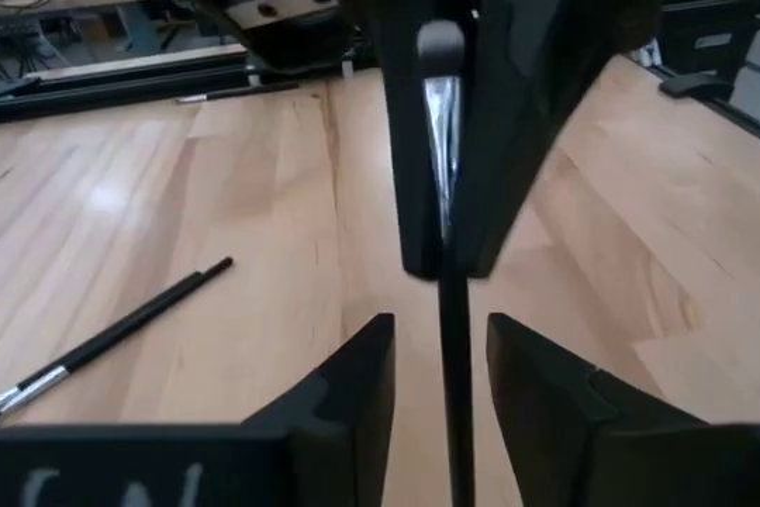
What lateral and vertical jog brings the TCP onto the line toward the silver ferrule at (441, 86)?
A) left 0.3 cm, up 5.6 cm B) left 0.3 cm, down 5.6 cm
A

